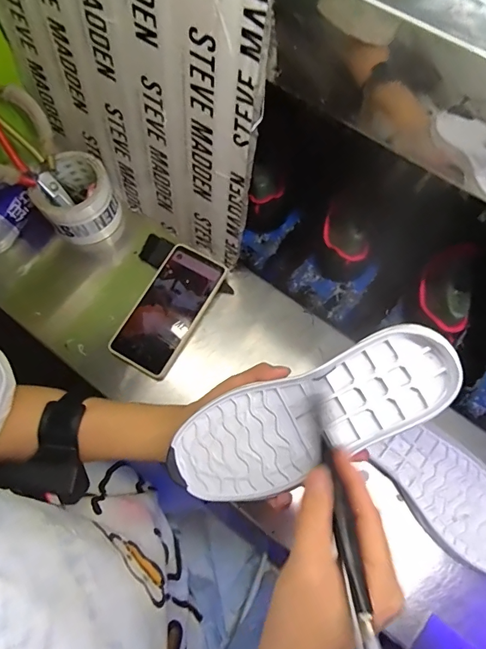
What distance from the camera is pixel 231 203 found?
45.6cm

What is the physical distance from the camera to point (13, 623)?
0.23 meters

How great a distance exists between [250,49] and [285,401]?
0.27 metres

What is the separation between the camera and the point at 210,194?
0.47 meters

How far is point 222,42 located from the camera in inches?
12.51

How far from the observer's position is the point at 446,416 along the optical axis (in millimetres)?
505

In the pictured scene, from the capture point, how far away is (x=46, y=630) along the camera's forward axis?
238mm

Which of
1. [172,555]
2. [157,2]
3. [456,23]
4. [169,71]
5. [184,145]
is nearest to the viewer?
[456,23]

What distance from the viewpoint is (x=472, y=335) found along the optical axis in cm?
57.7

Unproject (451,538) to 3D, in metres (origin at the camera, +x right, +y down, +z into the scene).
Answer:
(0.222, 0.228, 0.447)

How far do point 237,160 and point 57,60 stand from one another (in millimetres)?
254

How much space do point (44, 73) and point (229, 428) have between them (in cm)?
46.4

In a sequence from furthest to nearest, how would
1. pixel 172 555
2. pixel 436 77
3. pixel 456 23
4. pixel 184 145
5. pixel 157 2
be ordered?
pixel 436 77 → pixel 172 555 → pixel 184 145 → pixel 157 2 → pixel 456 23

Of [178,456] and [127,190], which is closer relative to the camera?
[178,456]

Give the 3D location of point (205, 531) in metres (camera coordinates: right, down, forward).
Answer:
(-0.052, 0.283, 0.576)

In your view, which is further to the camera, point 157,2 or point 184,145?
point 184,145

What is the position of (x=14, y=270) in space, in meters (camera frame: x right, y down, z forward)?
(-0.329, -0.078, 0.604)

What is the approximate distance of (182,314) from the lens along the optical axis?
20.88 inches

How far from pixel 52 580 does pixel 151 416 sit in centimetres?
16.0

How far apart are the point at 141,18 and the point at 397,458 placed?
49.7 cm

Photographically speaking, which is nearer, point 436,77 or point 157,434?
point 157,434

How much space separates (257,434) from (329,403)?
68 mm

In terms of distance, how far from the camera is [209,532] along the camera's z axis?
1.892 ft
